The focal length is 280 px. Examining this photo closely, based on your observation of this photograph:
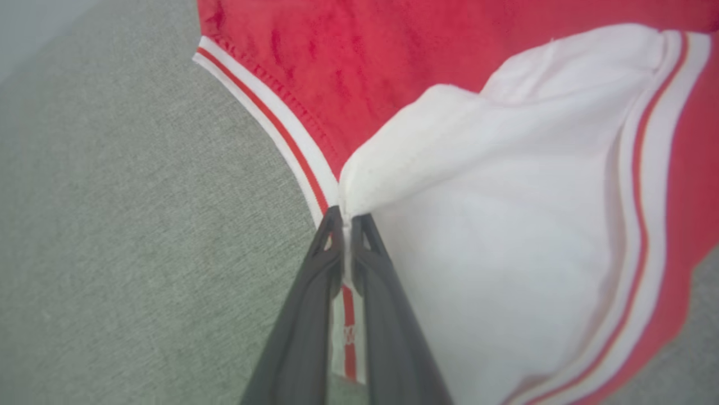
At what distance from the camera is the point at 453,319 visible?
0.099m

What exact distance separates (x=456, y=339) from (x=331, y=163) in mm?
83

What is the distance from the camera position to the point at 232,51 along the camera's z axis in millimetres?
136

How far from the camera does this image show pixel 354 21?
13.1cm

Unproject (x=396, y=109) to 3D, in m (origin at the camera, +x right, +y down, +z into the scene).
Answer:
(0.016, -0.036, 0.119)

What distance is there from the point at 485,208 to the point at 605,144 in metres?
0.049

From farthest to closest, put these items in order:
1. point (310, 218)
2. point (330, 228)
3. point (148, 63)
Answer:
point (148, 63) > point (310, 218) > point (330, 228)

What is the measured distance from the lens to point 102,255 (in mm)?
132

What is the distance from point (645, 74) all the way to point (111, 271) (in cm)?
24.6

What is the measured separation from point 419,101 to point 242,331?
119mm

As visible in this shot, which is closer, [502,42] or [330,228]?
[330,228]

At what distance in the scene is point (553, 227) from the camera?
97mm

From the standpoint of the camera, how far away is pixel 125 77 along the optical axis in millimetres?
168

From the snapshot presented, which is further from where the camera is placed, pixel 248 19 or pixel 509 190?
pixel 248 19

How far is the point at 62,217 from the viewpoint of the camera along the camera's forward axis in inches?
5.76

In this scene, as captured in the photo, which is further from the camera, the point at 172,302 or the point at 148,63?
the point at 148,63

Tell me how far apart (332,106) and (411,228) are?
64 mm

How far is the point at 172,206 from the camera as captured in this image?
0.429ft

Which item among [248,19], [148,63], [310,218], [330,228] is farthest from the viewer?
[148,63]

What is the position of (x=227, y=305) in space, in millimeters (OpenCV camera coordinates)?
(-55, 46, 113)

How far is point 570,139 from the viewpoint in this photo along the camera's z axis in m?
0.100

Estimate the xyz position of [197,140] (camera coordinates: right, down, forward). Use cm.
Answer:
(-8.2, -2.6, 13.9)

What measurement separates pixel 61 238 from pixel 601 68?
269 mm
